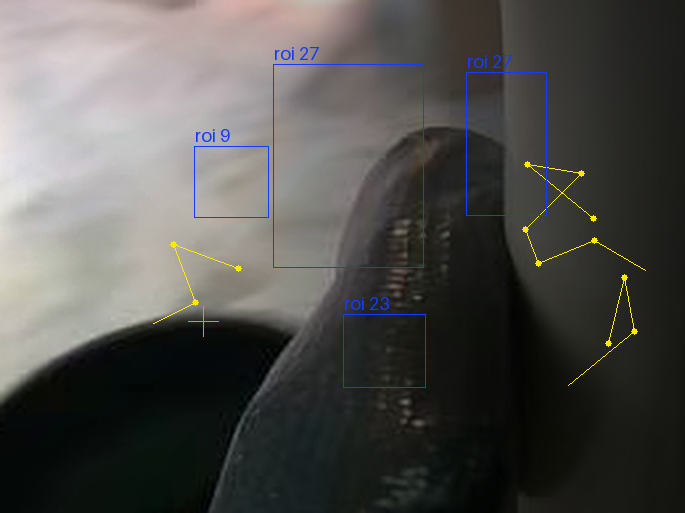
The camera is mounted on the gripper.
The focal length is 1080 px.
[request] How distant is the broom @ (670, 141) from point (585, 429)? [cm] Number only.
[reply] 2.7
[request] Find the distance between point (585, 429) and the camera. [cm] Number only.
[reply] 7.9
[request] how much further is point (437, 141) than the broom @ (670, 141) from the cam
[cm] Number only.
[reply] 3.0
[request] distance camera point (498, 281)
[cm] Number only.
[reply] 7.1
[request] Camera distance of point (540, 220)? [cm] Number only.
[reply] 6.9
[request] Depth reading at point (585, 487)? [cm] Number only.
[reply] 8.5
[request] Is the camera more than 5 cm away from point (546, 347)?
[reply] Yes
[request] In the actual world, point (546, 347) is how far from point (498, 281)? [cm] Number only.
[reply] 0.7
